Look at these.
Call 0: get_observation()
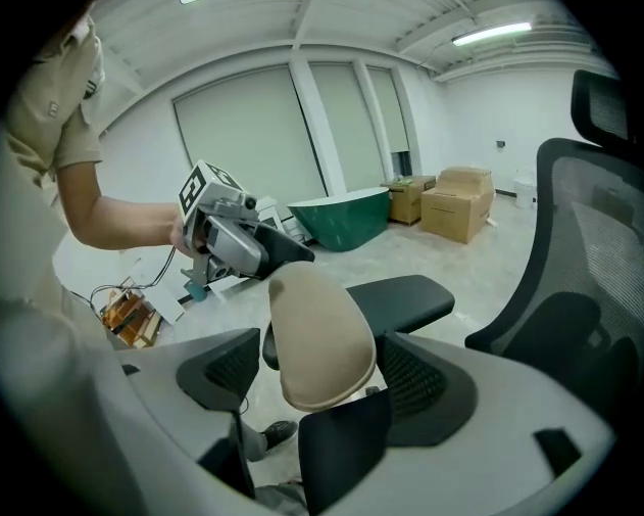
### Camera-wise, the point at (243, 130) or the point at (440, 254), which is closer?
I'd say the point at (440, 254).

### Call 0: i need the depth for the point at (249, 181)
Its depth is about 5.7 ft.

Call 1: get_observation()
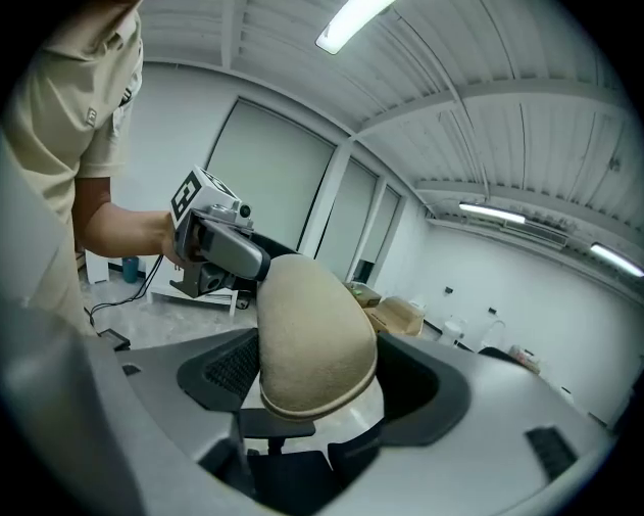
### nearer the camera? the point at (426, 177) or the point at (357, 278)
The nearer one is the point at (426, 177).

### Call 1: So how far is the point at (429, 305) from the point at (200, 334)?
My estimate is 14.8 ft.

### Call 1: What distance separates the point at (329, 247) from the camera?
About 8.8 ft.

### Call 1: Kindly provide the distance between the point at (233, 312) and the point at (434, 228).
Around 15.9 ft, point to point.

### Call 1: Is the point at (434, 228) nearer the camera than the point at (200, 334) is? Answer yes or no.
No.

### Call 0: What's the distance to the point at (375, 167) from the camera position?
Its depth is about 7.3 ft.

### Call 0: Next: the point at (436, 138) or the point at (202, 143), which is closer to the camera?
The closer one is the point at (202, 143).

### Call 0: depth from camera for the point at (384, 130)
6.2 ft or so.

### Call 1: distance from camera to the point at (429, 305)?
It's roughly 11.2 ft from the lens.

